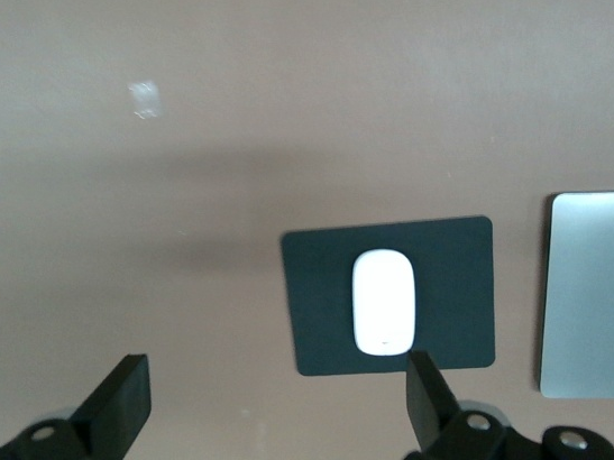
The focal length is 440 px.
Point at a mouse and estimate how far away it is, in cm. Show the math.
Pixel: (383, 274)
Endpoints: (382, 248), (385, 354)
Apparent size = sqrt((385 - 382)^2 + (354 - 248)^2) = 106 px
Physical size ≈ 11.1 cm
Distance from the camera = focal length * physical size / apparent size = 440 * 11.1 / 106 = 46.1 cm
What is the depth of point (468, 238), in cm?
42.3
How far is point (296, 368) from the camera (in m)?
0.466
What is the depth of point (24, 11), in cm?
40.9
